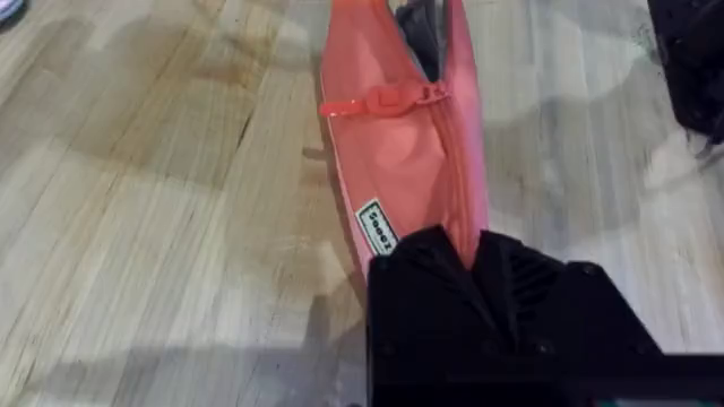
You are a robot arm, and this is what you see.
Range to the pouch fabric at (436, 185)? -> ~8.1 inches
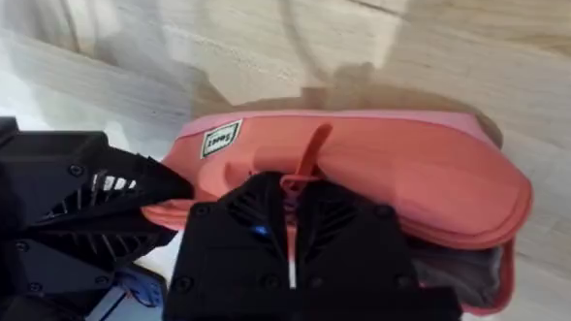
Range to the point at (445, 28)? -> ~7.1 inches
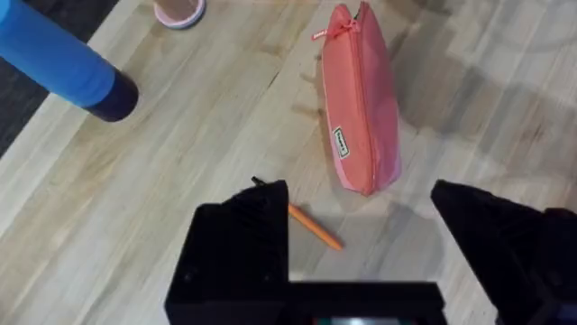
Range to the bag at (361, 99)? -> ~13.8 inches
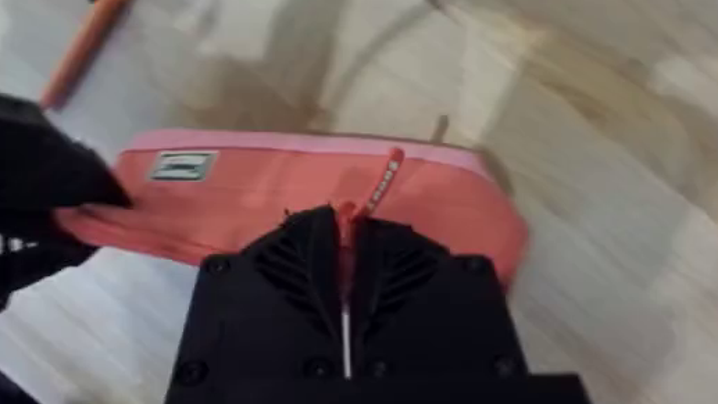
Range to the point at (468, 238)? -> ~8.7 inches
